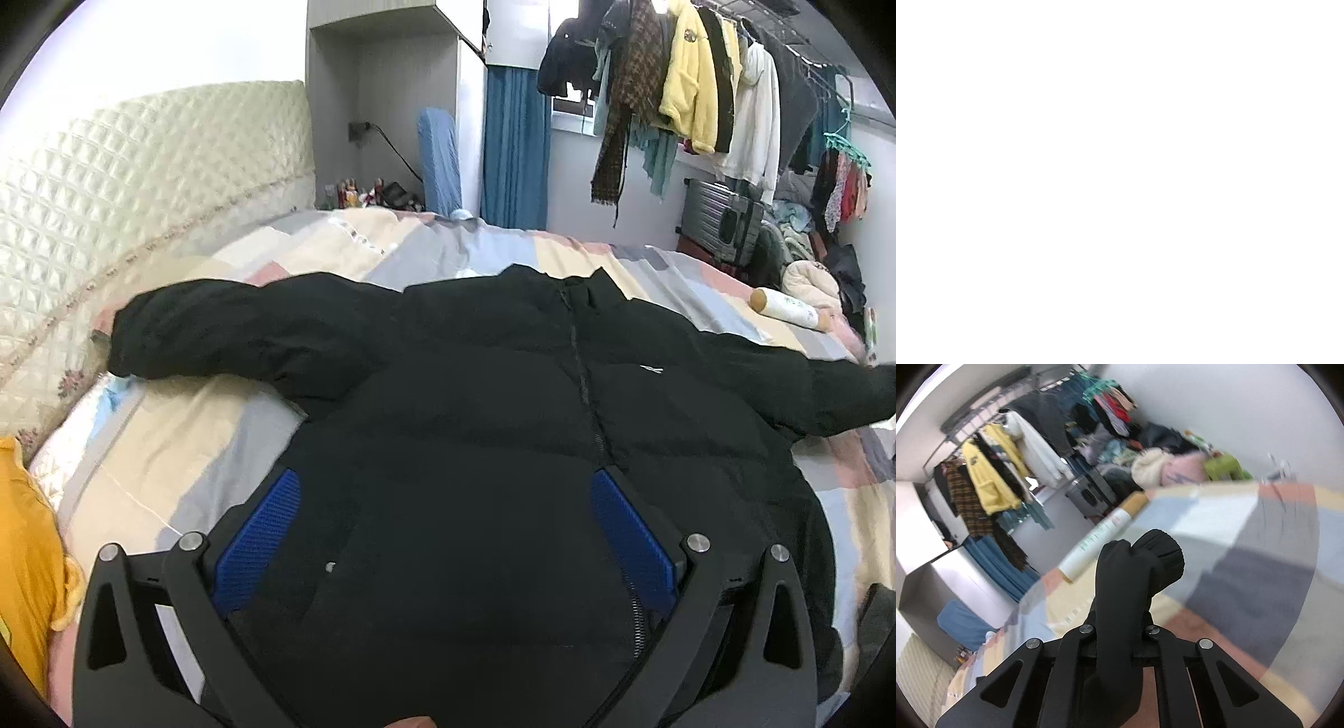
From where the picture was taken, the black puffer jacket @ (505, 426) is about 11.6 inches away.
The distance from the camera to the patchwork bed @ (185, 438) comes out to 11.7 inches.
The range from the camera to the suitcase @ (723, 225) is 49.4 inches.
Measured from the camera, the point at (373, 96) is 41.9 inches away.
